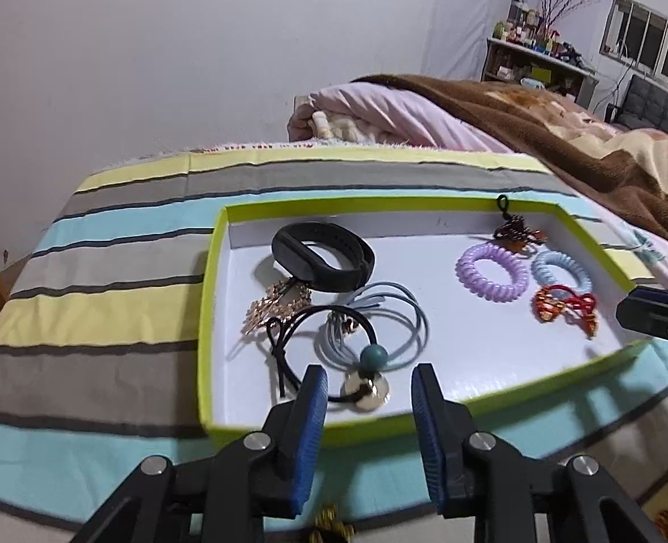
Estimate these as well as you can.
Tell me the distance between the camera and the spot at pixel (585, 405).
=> 15.3 centimetres.
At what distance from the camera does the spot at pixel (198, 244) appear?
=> 23.8 centimetres.
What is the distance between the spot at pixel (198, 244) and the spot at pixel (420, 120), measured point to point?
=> 45.5 centimetres.
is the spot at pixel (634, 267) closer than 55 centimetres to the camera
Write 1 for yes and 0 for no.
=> 1
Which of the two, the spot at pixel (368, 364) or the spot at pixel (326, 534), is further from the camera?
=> The spot at pixel (368, 364).
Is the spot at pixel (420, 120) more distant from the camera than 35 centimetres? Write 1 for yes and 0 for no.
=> 1
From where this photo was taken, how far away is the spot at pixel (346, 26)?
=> 120.2 centimetres.
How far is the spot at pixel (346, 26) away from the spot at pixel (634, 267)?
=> 141.6 centimetres.
